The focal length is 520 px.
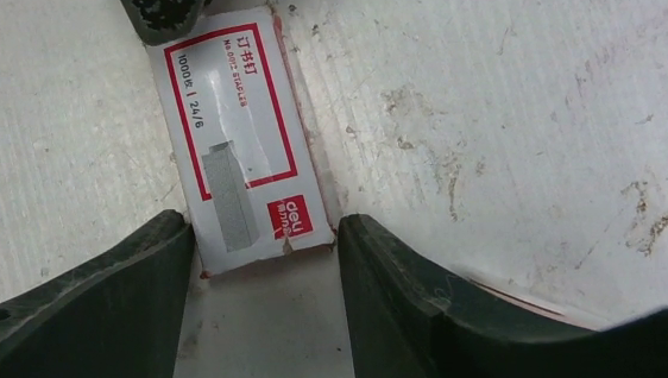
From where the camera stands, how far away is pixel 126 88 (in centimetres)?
15.0

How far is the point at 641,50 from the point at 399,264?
0.365ft

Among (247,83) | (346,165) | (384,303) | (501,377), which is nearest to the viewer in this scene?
(501,377)

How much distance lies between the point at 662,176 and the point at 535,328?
0.12m

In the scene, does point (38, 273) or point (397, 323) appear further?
point (38, 273)

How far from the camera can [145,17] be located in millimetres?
109

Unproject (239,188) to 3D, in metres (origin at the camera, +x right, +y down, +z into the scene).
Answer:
(-0.025, 0.000, 0.134)

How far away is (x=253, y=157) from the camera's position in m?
0.13

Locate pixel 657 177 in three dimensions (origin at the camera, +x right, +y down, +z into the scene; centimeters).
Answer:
(9.3, -0.4, 16.1)

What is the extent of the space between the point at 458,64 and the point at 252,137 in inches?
2.62

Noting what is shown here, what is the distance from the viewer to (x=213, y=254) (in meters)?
0.14

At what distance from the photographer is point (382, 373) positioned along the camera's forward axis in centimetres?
9.9

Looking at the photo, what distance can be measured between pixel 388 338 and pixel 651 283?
105 mm

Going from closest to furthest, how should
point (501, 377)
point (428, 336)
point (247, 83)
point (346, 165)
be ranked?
point (501, 377) < point (428, 336) < point (247, 83) < point (346, 165)

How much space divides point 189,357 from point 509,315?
10.4 cm

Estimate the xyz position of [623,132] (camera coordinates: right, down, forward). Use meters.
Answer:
(0.084, -0.017, 0.160)

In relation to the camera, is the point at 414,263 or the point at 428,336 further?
the point at 414,263

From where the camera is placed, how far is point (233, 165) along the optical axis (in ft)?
0.44

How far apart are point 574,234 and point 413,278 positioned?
8.4 cm

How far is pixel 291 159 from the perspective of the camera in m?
0.14

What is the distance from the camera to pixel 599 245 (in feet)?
0.52

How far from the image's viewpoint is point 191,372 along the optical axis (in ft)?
0.50

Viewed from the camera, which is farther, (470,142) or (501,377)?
(470,142)
